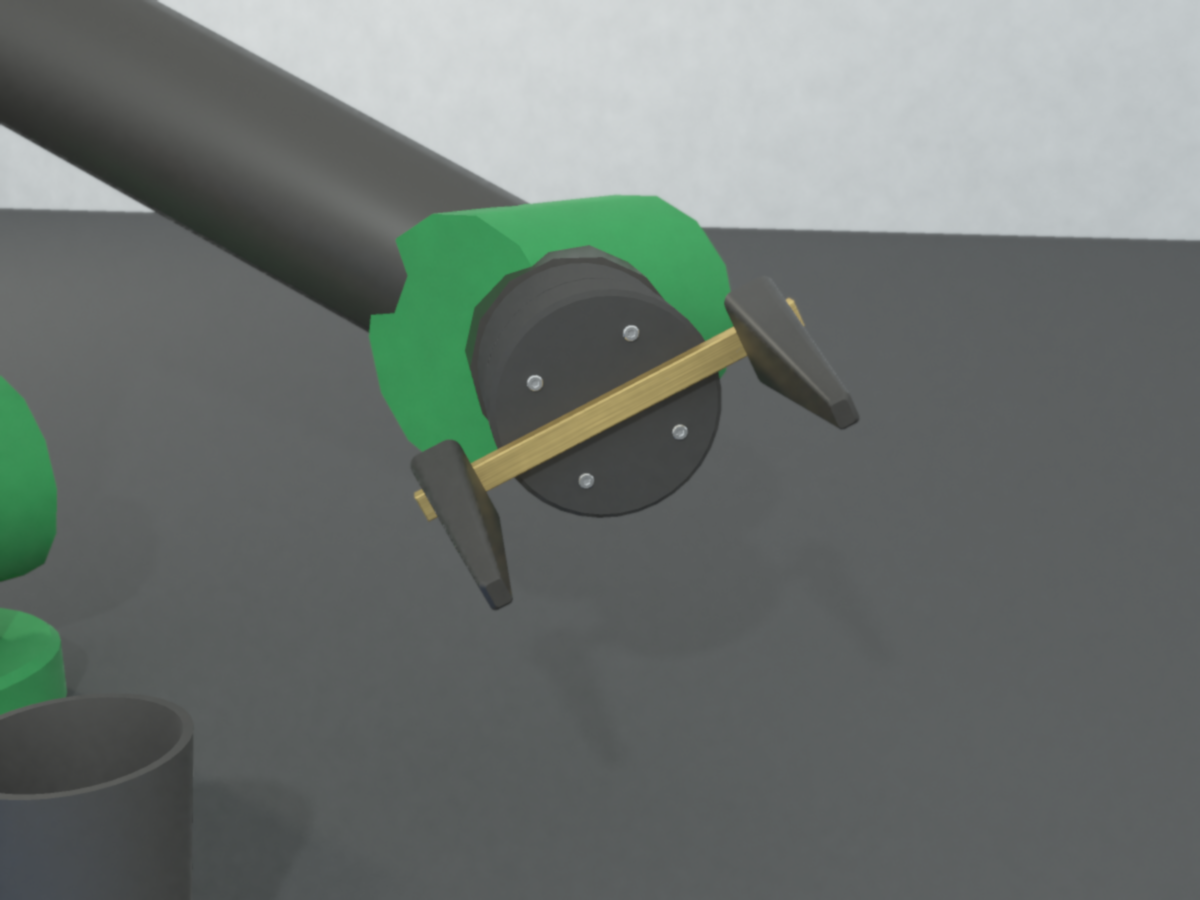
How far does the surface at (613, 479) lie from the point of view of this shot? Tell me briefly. I'd estimate 45.8 cm.
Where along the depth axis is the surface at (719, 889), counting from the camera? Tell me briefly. About 52.1 cm.
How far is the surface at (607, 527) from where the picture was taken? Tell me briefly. I'd estimate 95.6 cm.
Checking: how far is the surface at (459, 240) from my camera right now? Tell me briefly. Looks like 52.7 cm.
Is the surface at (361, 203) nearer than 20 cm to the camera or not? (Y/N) N
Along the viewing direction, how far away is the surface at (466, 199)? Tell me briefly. Looks like 55.7 cm.
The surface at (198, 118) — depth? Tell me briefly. I'd estimate 55.9 cm.
